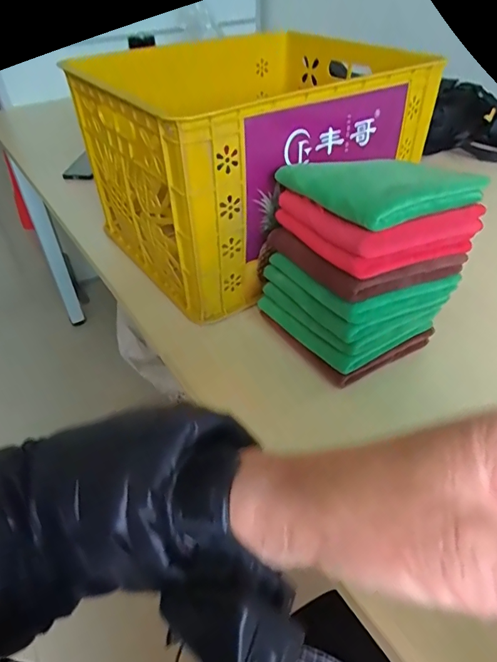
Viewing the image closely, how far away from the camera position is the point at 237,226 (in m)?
0.608

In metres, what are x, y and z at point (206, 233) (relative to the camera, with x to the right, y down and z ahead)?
(-0.056, -0.131, 0.595)

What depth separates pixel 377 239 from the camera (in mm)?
438

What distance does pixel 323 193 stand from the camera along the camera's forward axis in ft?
1.591

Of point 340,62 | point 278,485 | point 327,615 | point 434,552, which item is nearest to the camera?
point 434,552

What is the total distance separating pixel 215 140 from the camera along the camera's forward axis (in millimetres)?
530

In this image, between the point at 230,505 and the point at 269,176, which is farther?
the point at 269,176

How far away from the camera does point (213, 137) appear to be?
527mm

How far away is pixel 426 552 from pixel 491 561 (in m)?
0.016

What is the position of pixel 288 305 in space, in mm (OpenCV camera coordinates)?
(54, -34, 602)

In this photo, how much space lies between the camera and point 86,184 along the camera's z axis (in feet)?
4.591

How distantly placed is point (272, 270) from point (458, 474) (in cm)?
50.1

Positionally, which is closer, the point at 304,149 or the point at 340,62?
the point at 304,149

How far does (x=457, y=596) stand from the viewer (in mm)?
123

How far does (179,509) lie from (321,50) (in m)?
1.036

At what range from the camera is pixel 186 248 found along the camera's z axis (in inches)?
24.63

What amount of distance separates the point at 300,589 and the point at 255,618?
1.512 feet

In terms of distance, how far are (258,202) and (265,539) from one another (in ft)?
1.663

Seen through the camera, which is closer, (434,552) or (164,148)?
(434,552)

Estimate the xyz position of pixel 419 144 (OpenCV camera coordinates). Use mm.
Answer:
(298, -325, 772)

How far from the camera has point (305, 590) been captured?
1.833 ft

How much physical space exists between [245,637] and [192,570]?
44 millimetres

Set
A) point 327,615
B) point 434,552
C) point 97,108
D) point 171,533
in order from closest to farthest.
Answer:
point 434,552, point 171,533, point 327,615, point 97,108
